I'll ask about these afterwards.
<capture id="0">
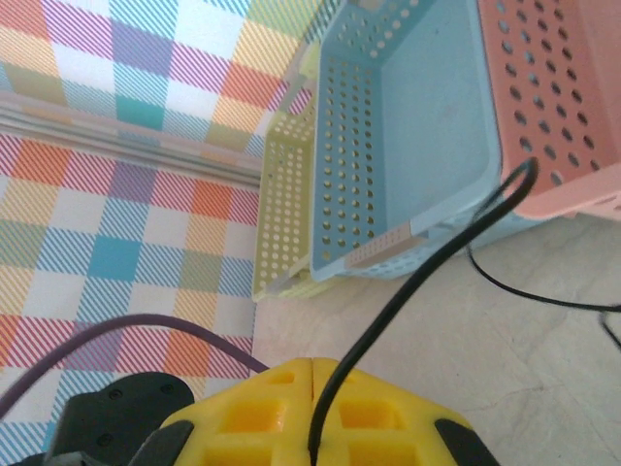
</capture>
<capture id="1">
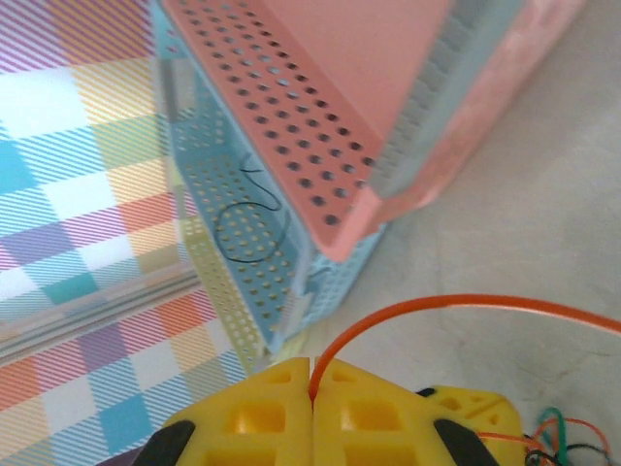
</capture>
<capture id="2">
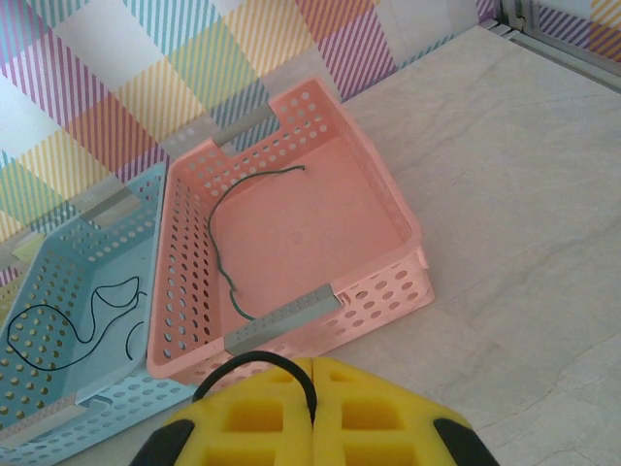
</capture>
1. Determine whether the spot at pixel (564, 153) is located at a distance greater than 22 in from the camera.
No
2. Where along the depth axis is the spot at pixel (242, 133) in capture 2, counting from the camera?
18.0 in
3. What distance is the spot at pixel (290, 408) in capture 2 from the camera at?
2.7 in
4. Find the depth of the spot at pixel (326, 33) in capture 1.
10.6 in
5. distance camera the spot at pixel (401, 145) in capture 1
5.1 in
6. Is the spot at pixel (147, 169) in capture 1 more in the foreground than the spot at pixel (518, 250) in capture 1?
No
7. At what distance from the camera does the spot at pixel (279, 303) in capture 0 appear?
26.2 in
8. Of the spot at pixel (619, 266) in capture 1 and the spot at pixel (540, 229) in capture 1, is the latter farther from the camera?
Yes
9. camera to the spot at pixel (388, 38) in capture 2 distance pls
20.5 in
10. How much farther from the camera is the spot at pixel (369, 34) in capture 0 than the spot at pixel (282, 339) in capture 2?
6.2 in
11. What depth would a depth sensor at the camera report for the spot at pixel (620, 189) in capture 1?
5.9 in
